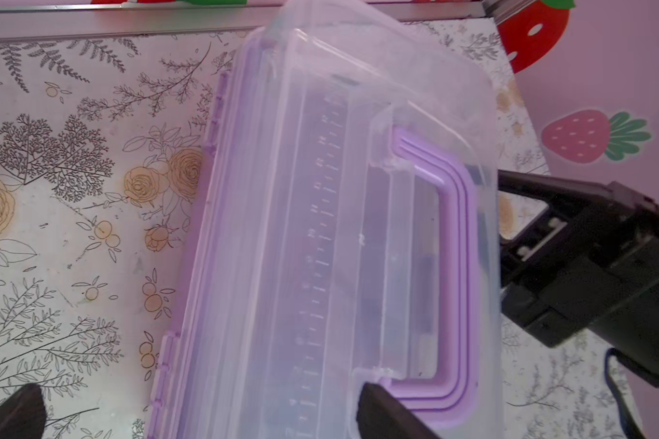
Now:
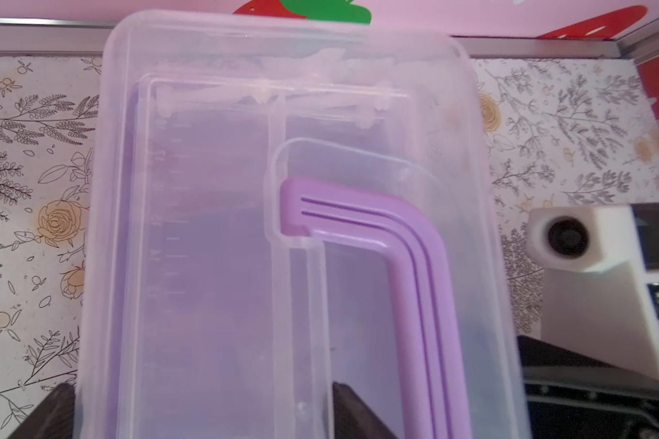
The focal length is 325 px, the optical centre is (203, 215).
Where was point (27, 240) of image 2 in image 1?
out of view
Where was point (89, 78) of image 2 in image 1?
out of view
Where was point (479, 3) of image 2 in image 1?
out of view
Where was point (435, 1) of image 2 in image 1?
out of view
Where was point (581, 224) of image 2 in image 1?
moved
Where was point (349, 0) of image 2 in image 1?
out of view
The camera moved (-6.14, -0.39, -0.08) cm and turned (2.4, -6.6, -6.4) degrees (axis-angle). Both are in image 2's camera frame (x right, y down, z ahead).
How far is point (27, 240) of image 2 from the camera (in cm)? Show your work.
In image 1: out of view, so can't triangulate
Estimated depth ≈ 21.1 cm
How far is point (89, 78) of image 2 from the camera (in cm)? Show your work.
In image 1: out of view, so can't triangulate
Estimated depth ≈ 23.9 cm
